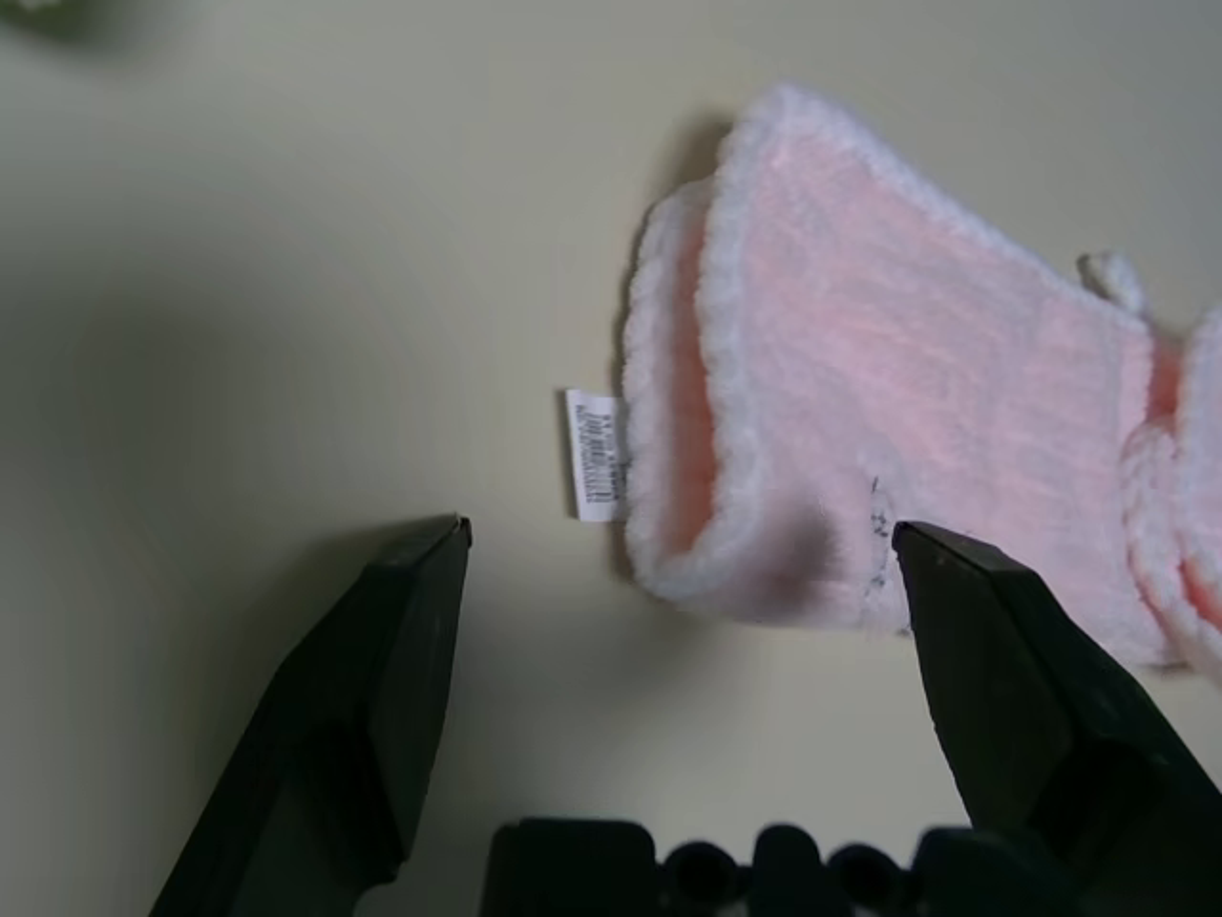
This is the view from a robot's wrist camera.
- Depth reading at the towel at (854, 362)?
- ~18.2 centimetres
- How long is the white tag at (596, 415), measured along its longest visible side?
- ~2.5 centimetres
